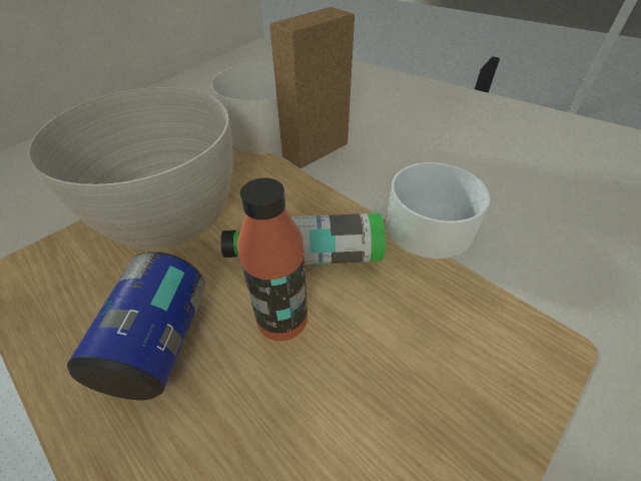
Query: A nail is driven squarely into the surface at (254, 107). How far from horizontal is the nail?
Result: 0 deg.
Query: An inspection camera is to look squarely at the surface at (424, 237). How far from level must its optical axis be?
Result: 0 deg.
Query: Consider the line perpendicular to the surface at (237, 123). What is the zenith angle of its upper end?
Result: 87 deg.
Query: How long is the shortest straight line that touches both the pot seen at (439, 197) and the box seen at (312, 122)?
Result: 15.0 centimetres.
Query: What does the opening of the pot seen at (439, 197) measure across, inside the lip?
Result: 10.4 centimetres.
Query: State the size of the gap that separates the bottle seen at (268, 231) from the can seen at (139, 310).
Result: 5.0 centimetres.
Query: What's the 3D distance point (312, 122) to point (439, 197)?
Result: 20.3 centimetres.
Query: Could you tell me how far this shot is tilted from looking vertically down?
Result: 43 deg.
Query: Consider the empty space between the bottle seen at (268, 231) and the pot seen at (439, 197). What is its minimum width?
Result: 13.9 centimetres.
